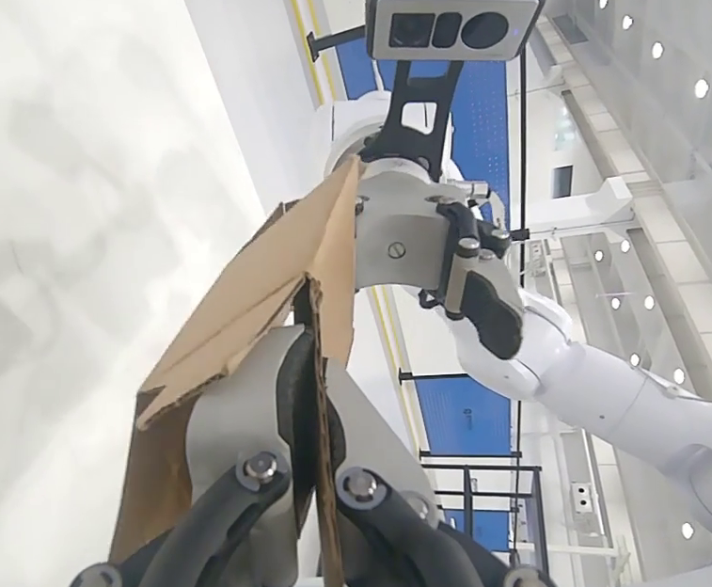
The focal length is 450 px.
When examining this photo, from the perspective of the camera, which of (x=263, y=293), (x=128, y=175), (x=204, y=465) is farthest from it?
(x=128, y=175)

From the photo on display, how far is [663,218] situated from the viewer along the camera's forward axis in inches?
215.04

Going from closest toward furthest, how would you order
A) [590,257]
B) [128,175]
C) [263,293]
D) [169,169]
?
[263,293], [128,175], [169,169], [590,257]

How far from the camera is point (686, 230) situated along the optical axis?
5268 mm

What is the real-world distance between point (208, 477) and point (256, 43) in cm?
239.9

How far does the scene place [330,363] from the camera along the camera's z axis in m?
0.123

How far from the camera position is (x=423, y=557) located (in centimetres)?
6.8

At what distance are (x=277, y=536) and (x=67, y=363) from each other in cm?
26.9

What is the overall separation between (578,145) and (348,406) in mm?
6969

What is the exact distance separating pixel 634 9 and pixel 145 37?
7.080m

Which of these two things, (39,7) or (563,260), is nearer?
(39,7)

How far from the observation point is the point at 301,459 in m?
0.106

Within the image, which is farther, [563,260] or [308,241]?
[563,260]

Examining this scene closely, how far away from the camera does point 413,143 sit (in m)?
0.276

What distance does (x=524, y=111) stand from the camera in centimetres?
292.9

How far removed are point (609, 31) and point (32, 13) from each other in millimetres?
7667

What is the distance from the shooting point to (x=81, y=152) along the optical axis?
12.63 inches

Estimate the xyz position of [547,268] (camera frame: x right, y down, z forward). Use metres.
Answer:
(2.457, -0.305, 6.094)

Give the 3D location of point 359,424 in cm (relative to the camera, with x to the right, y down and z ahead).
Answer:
(0.1, 3.0, 10.0)

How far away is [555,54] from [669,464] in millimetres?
7292

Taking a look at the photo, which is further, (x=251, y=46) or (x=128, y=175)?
(x=251, y=46)

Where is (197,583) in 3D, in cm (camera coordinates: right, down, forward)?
(-2.4, 4.4, 6.0)

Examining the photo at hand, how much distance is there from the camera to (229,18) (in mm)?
1931
